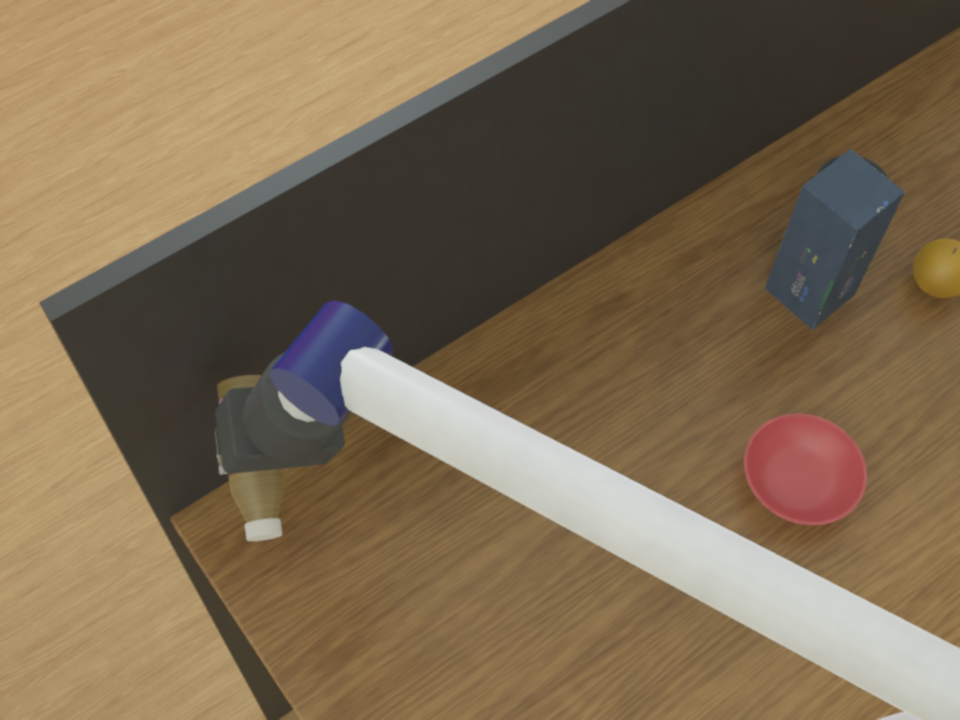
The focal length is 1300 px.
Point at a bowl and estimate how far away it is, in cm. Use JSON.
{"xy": [805, 469], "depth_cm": 133.0}
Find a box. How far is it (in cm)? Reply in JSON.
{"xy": [832, 237], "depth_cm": 128.8}
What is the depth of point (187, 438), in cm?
120.8
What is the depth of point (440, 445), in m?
0.823
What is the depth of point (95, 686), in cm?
204.8
